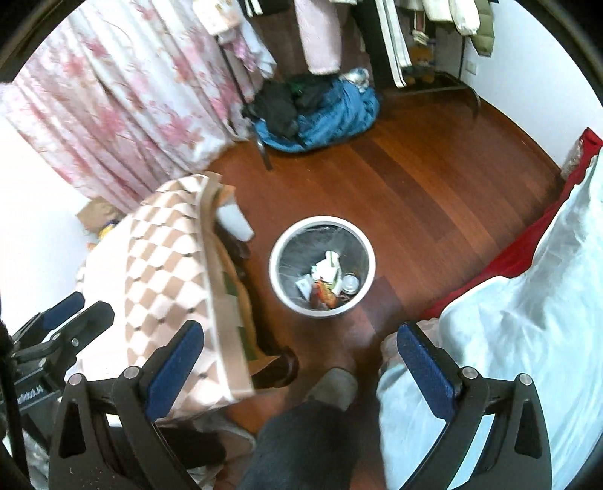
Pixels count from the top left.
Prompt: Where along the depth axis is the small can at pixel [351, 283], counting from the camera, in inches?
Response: I'd estimate 25.8 in.

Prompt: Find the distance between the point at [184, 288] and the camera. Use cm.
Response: 40.7 cm.

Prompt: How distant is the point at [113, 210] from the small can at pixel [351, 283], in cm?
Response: 133.9 cm or so.

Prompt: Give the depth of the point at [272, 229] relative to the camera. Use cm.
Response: Estimated at 94.0 cm.

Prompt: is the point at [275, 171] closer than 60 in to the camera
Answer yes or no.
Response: yes

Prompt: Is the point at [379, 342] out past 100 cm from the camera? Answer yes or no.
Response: no

